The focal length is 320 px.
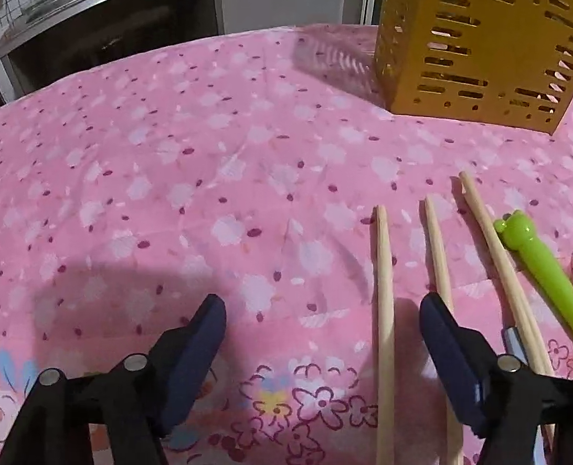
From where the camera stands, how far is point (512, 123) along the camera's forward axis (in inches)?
7.43

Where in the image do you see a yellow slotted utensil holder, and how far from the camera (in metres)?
(488, 39), 0.140 metres

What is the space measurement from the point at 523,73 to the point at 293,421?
0.778 feet

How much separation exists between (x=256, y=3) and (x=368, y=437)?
1.053 m

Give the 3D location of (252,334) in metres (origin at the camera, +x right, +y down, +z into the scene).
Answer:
(-0.014, 0.039, 0.119)

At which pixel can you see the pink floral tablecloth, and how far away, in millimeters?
(163,175), 165 millimeters

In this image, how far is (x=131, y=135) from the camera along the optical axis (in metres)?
0.186

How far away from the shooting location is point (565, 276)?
0.111 meters

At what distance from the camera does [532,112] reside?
0.581 ft

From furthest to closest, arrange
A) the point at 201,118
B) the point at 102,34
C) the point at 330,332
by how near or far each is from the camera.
the point at 102,34
the point at 201,118
the point at 330,332

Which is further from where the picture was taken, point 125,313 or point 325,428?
point 125,313

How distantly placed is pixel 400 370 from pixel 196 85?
0.221m

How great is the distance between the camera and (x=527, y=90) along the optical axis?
0.164 meters

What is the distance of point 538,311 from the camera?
0.114 metres

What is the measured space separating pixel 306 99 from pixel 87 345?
0.615 ft

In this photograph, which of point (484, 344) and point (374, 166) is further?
point (374, 166)

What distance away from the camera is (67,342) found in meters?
0.114

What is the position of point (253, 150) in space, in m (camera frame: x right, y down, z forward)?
(-0.019, -0.044, 0.173)

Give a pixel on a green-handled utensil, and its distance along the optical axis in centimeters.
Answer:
[549,280], 11.4 centimeters

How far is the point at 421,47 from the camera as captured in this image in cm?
15.3
